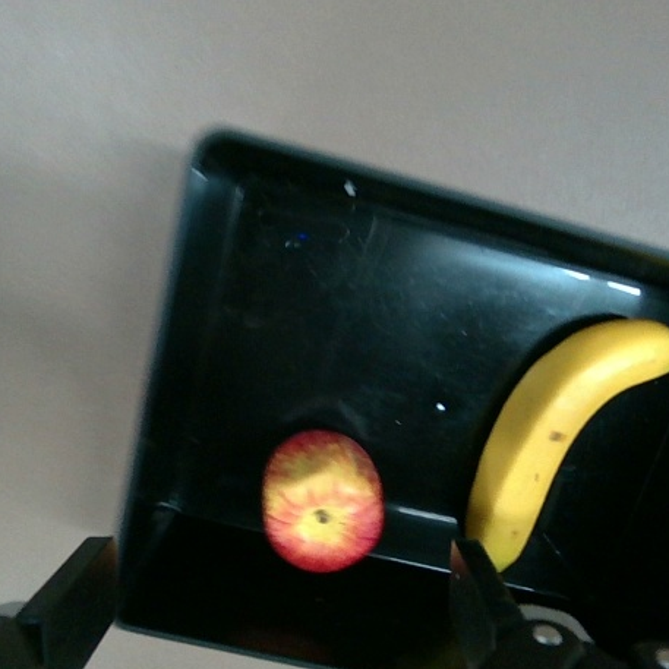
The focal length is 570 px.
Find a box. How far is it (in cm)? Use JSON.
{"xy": [352, 299], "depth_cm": 34.1}
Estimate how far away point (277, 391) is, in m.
0.35
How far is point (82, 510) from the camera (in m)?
0.37
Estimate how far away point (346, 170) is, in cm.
23.4
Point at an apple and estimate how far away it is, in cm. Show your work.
Pixel: (322, 492)
Edge pixels: (322, 431), (322, 571)
Apparent span = 571 - 431 = 140 px
Physical span ≈ 7.7 cm
Distance = focal length × physical span / apparent span = 570 × 7.7 / 140 = 31.4 cm
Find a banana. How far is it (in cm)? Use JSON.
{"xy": [612, 356], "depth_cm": 31.2}
